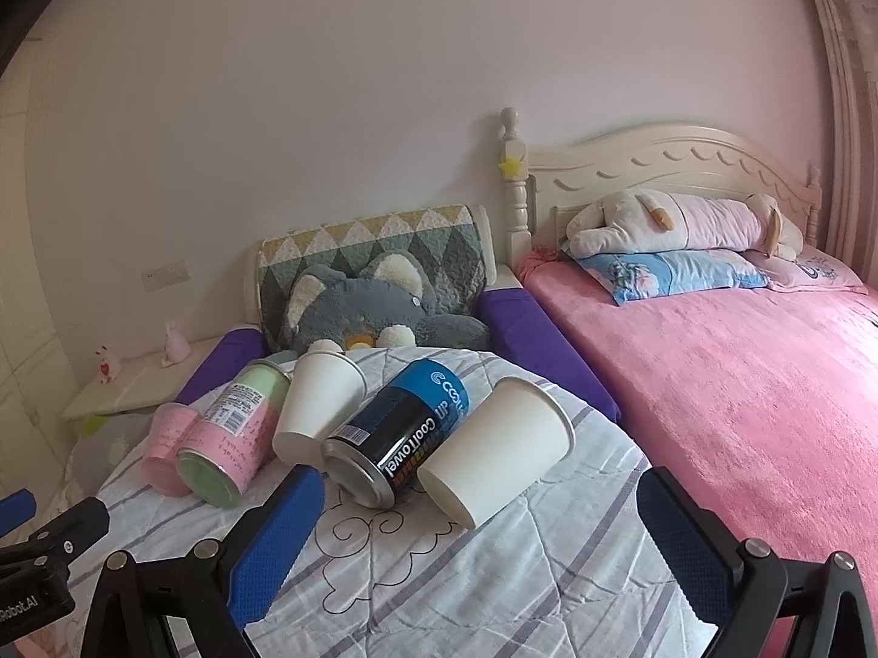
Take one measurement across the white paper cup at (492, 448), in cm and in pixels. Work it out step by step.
True size ≈ 5.7 cm
Opposite edges: (465, 421), (528, 485)
Apparent size = √((528 - 465)² + (485 - 421)²) = 90 px
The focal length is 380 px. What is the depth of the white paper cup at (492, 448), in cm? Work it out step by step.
Depth = focal length · true size / apparent size = 380 · 5.7 / 90 = 24.1 cm
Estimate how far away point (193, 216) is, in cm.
94.4
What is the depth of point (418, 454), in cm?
24.7
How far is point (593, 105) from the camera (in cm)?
100.4
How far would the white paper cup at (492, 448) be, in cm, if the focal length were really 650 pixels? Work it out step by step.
Depth = focal length · true size / apparent size = 650 · 5.7 / 90 = 41.2 cm
